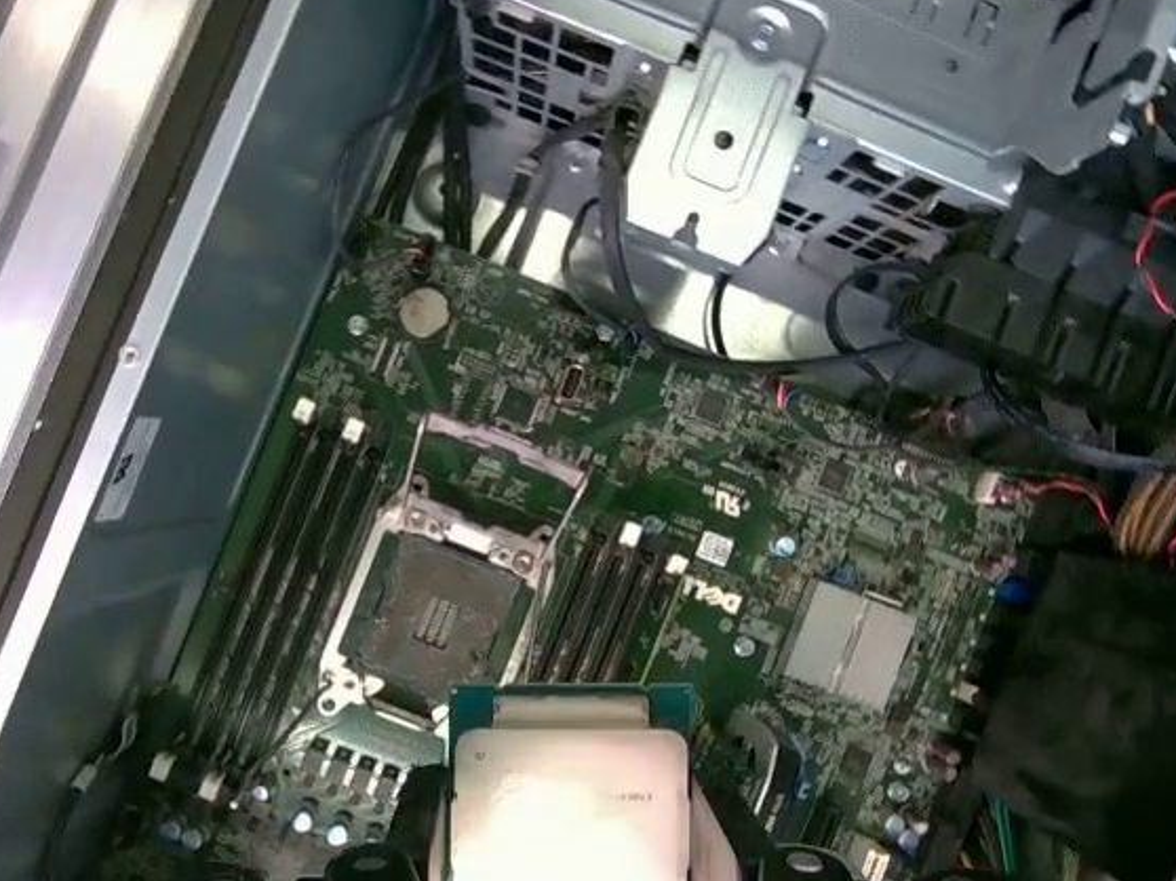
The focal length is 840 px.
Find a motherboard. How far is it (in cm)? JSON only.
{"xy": [494, 496], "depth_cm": 34.1}
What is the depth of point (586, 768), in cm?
15.0
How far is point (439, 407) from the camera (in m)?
0.340
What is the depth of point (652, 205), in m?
0.262
